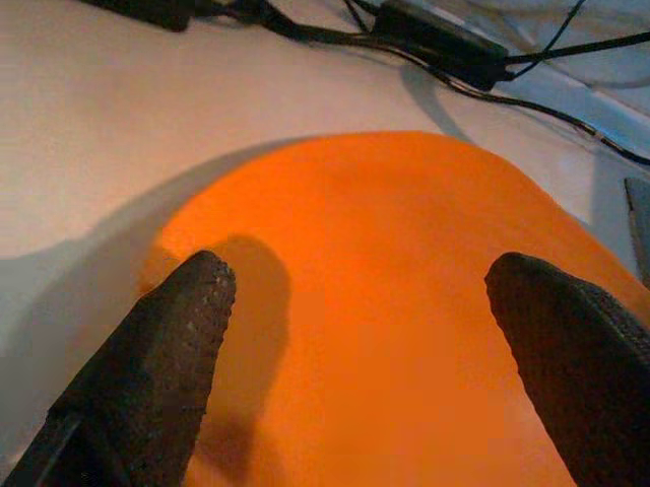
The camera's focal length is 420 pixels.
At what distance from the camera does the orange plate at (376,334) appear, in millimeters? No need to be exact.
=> ~134 millimeters
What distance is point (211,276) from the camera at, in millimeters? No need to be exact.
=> ~88 millimeters
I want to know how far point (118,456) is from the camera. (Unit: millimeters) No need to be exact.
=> ~55 millimeters
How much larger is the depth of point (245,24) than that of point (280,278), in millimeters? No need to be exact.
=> ~186 millimeters
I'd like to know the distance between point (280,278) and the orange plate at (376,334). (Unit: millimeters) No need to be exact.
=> ~36 millimeters
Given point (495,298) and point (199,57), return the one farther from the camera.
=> Point (199,57)
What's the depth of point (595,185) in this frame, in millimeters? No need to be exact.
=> ~359 millimeters
